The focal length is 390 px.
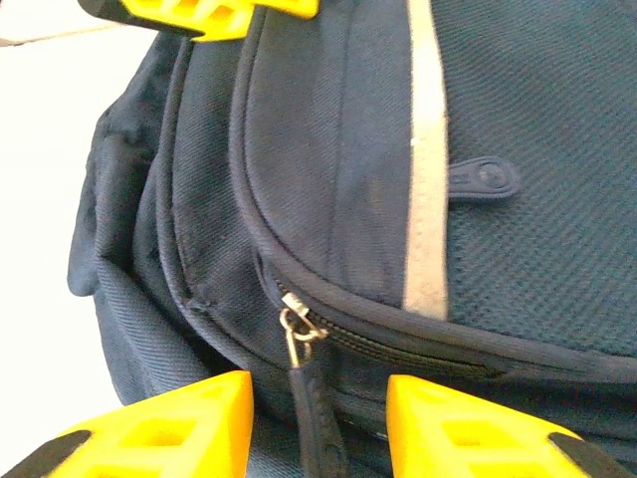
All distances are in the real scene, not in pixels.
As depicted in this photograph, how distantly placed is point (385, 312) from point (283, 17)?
0.10 metres

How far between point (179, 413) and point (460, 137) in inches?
3.65

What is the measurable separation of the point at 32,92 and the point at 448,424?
0.40 metres

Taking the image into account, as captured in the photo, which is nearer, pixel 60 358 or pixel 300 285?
pixel 300 285

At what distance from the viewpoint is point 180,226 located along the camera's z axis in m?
0.11

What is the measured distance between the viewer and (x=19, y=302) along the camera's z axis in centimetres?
21.9

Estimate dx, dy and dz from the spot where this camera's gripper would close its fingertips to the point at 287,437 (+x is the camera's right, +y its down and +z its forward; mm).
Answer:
(-8, 13, 5)

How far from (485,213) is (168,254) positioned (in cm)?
8.4

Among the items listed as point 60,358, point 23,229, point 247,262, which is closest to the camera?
point 247,262

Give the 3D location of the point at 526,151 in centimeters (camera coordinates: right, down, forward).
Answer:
(5.6, -2.5, 10.6)

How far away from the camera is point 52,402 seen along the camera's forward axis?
18.9 cm

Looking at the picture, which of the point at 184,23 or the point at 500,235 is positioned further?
the point at 184,23

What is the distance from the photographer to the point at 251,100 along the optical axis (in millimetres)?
107

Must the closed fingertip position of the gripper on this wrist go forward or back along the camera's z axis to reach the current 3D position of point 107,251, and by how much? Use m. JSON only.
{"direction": "forward", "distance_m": 0.037}

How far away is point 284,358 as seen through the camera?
10.1cm

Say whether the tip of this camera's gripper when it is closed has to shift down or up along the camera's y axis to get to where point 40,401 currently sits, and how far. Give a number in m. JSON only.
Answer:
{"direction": "down", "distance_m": 0.042}

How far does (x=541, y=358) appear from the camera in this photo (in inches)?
3.18

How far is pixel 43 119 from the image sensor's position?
0.31 meters

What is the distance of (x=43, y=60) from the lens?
0.35 meters

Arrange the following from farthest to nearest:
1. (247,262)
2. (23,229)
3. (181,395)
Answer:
(23,229) → (247,262) → (181,395)

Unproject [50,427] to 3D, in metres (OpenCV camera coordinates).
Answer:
(-0.127, 0.088, 0.183)

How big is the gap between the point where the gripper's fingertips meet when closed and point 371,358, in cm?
1.5

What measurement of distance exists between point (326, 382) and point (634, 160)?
10.3 cm

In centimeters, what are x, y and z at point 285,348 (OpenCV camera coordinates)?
(-0.9, 2.7, 10.1)

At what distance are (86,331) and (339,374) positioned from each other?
172 millimetres

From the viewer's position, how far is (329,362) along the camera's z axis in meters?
0.10

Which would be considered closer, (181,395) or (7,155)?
(181,395)
